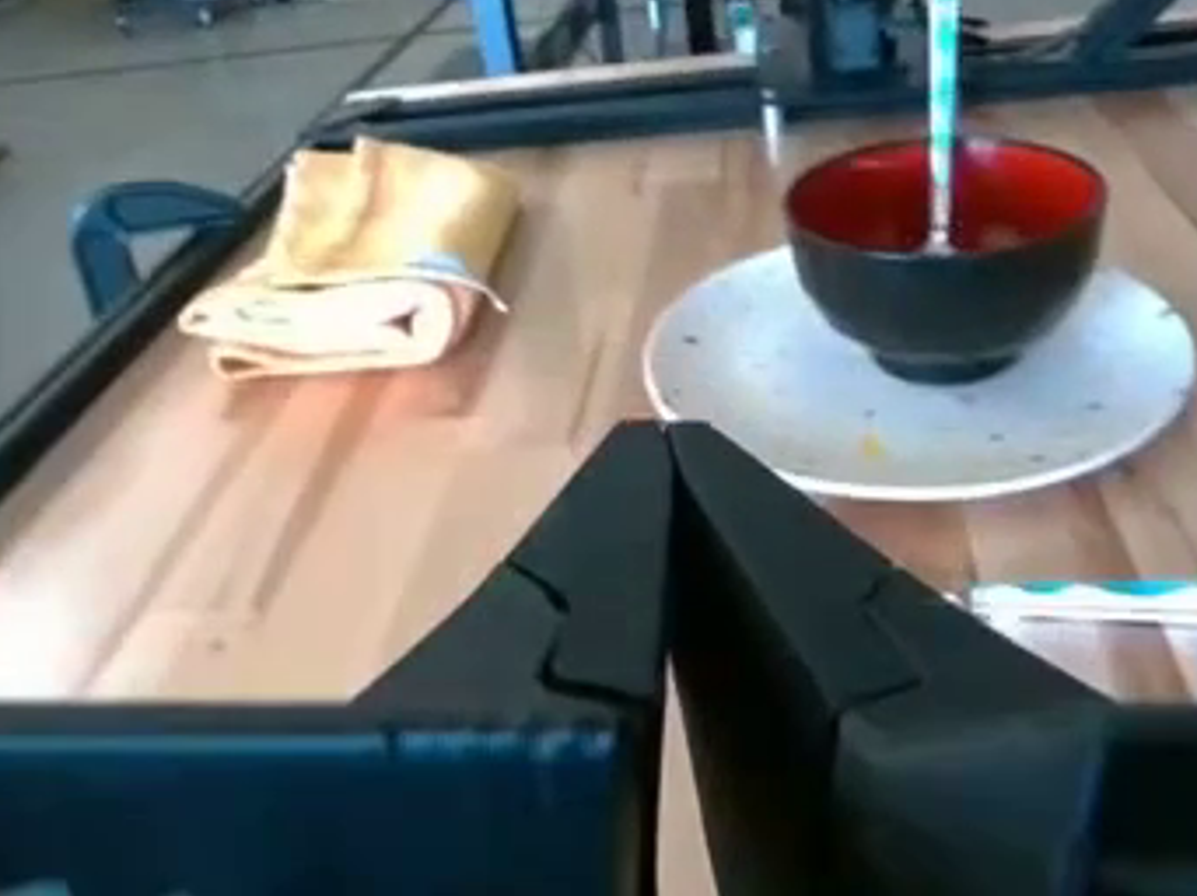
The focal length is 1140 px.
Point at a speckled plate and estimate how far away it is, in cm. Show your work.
Location: (869, 435)
Endpoints: (644, 363), (1189, 397)
Apparent size = sqrt((1189 - 644)**2 + (397 - 363)**2) = 546 px
Physical size ~ 19.6 cm
Depth = focal length * physical size / apparent size = 1140 * 19.6 / 546 = 40.9 cm
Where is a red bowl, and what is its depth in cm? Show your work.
Location: (946, 309)
Endpoints: (796, 260), (1093, 260)
Apparent size = 1093 - 796 = 297 px
Physical size ~ 10.1 cm
Depth = focal length * physical size / apparent size = 1140 * 10.1 / 297 = 38.8 cm
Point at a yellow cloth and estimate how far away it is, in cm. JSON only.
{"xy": [355, 295], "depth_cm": 48.8}
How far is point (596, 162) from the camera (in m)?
0.72
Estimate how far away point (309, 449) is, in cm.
45.6
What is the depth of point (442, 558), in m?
0.38
